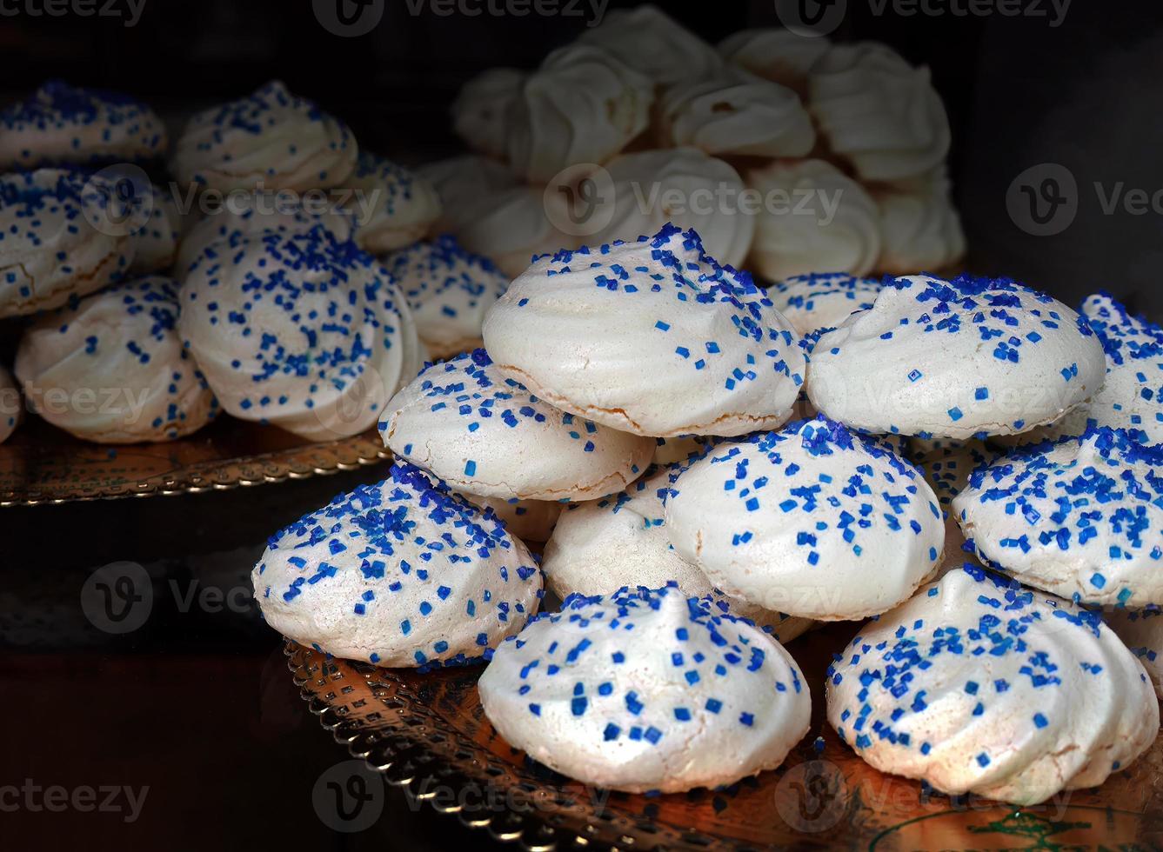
[INFO] the white meringue cookie near (645, 694) depth (from camera): 37.6 cm
[INFO] the surface at (61, 278) camera distance: 52.5 cm
[INFO] the surface at (972, 352) distance from viewpoint: 40.2 cm
[INFO] real distance the white meringue cookie near (645, 694) to the surface at (290, 615): 9.2 cm
[INFO] measured depth of the surface at (290, 615): 41.7 cm
[INFO] the surface at (371, 655) distance from viewpoint: 41.5 cm
[INFO] 3D dist the surface at (371, 655) to the surface at (61, 278): 18.0 cm
